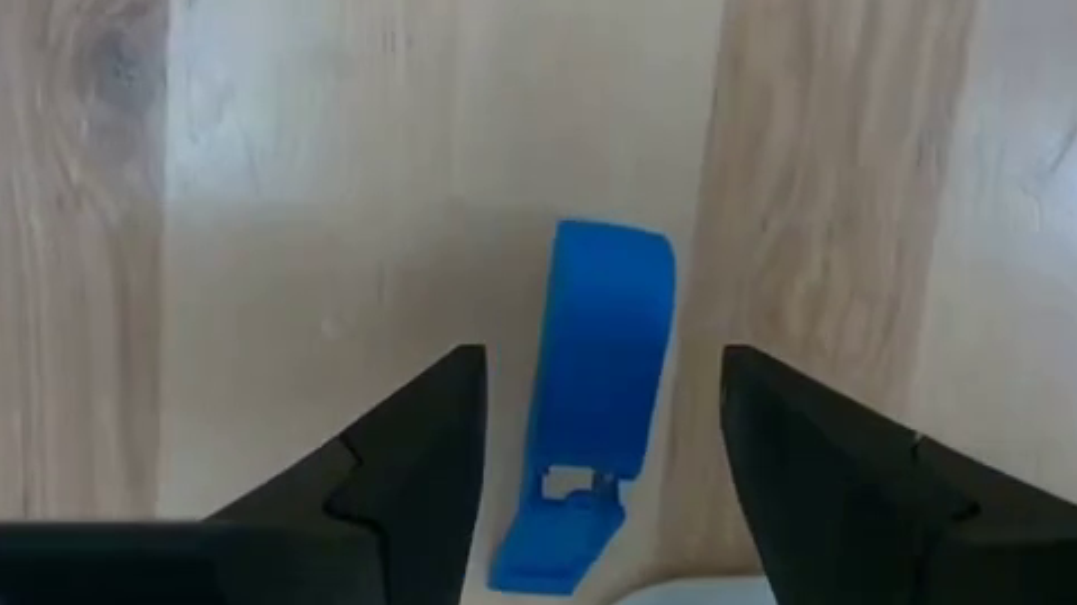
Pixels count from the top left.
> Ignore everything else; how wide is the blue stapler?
1.9 cm.
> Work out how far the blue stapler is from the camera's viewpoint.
11.1 cm.
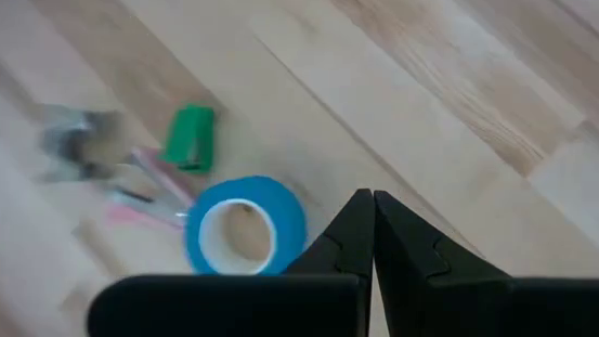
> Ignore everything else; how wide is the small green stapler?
2.5 cm.
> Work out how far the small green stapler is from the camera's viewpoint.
19.1 cm.
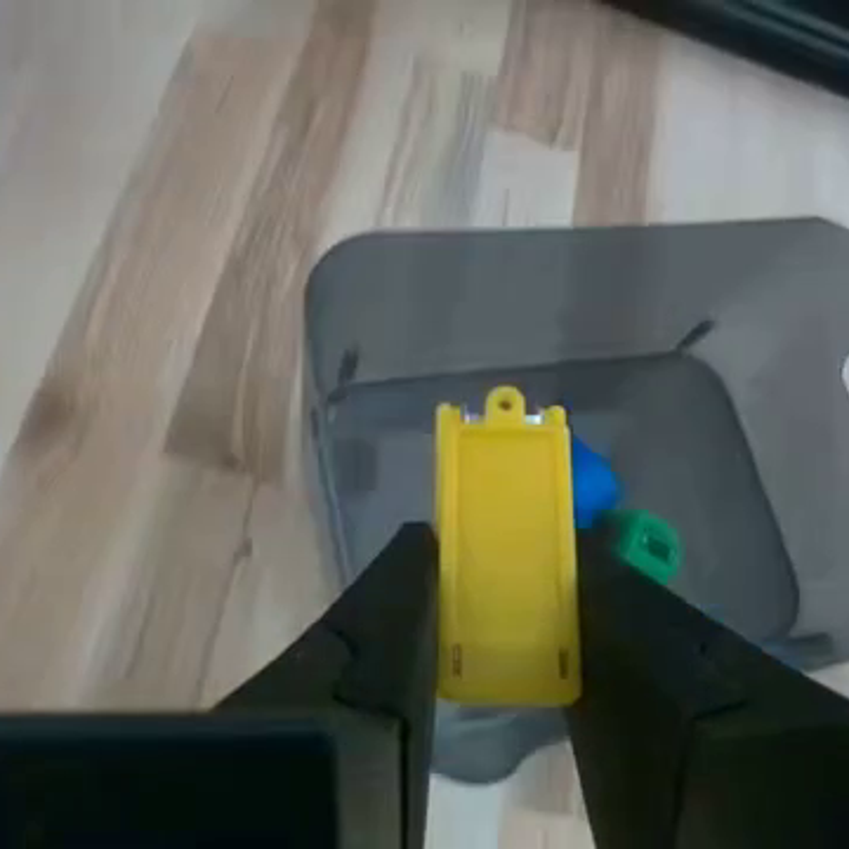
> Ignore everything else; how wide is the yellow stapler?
1.6 cm.
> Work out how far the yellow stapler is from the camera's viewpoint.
9.2 cm.
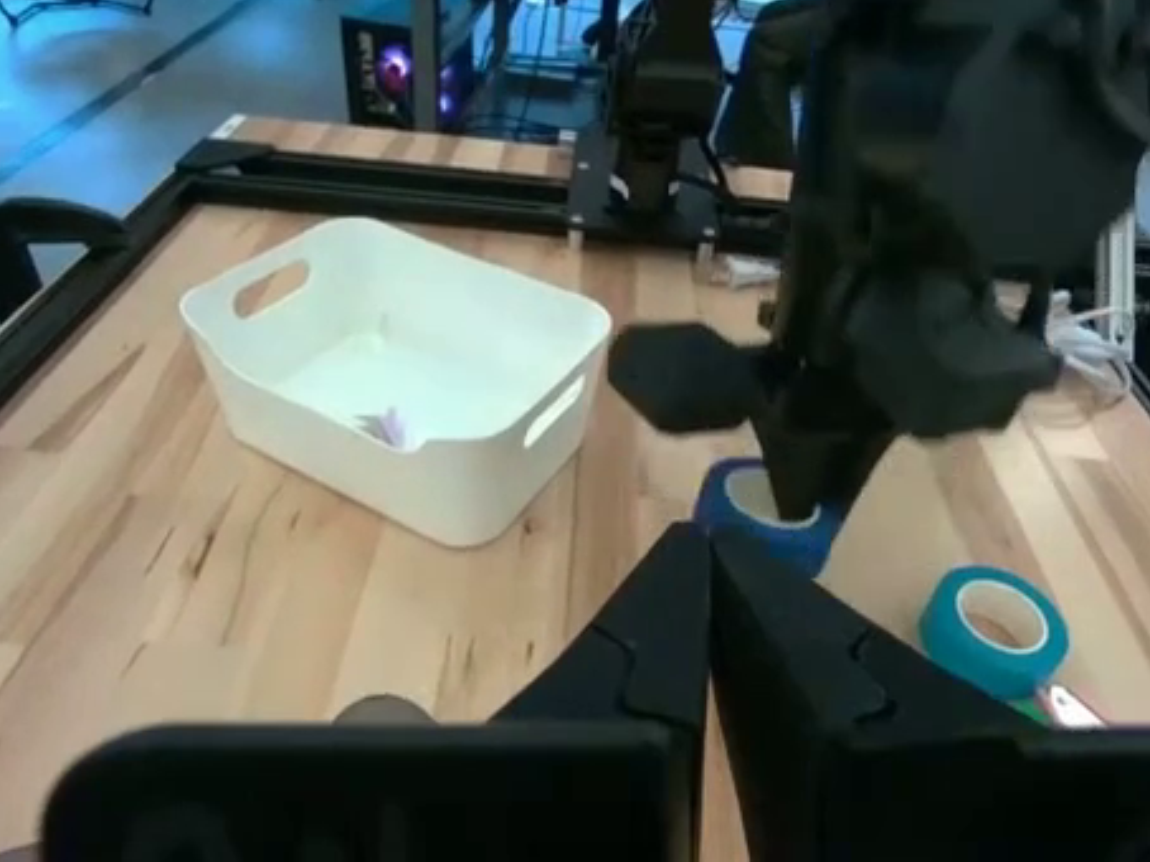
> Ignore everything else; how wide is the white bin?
22.1 cm.
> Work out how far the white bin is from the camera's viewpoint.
51.6 cm.
